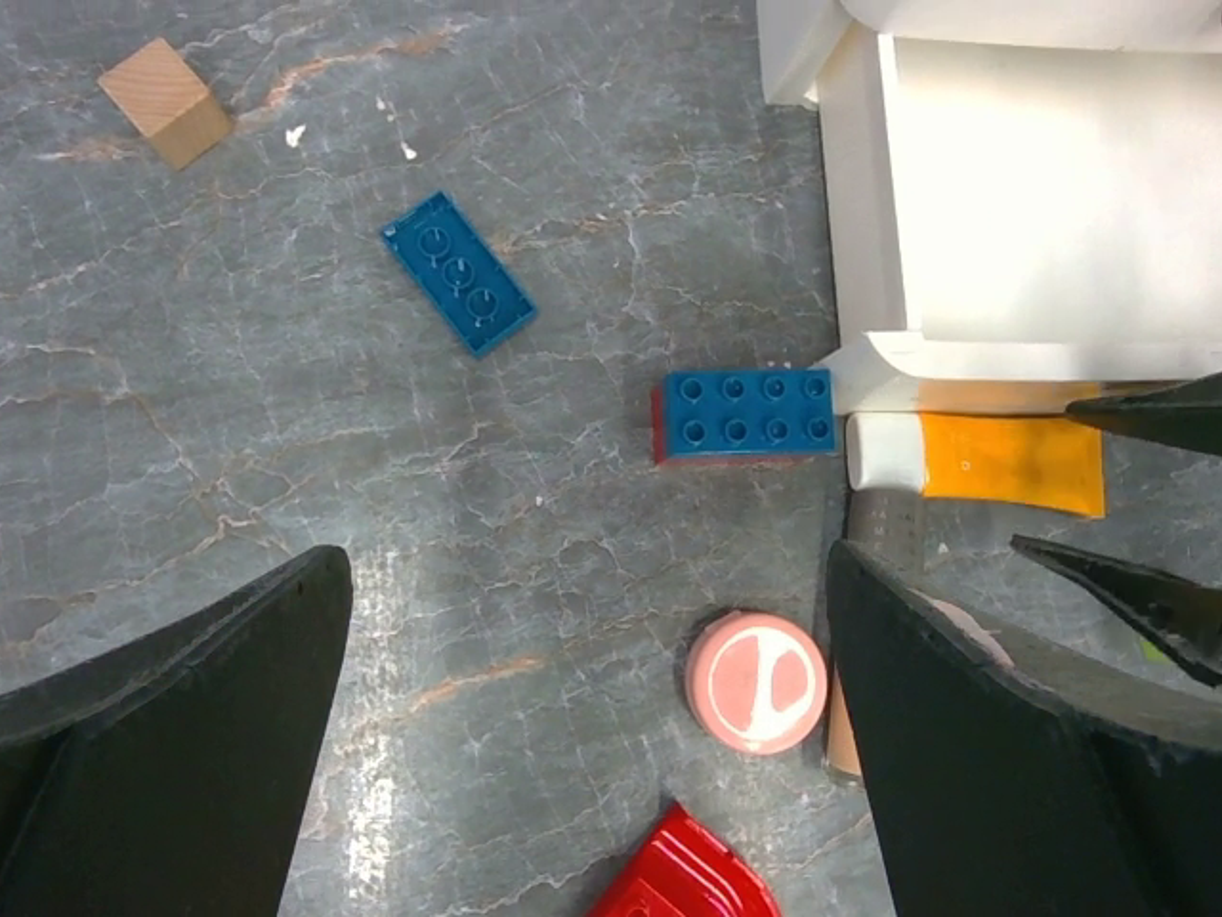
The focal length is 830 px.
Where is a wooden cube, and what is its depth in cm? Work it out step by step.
Location: (151, 85)
Edges: (138, 127), (198, 77)
Span in pixels = √((198 − 138)² + (127 − 77)²) = 78 px
Actual span ≈ 3.0 cm
Distance from the camera = focal length × actual span / span in pixels = 830 × 3.0 / 78 = 31.9 cm
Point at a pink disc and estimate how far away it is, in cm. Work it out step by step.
Location: (753, 682)
Edges: (756, 612), (756, 753)
Span in pixels = 753 − 612 = 141 px
Actual span ≈ 5.4 cm
Distance from the camera = focal length × actual span / span in pixels = 830 × 5.4 / 141 = 31.8 cm
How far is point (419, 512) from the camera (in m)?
0.332
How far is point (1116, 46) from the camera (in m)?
0.294
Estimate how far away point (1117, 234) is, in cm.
37.7
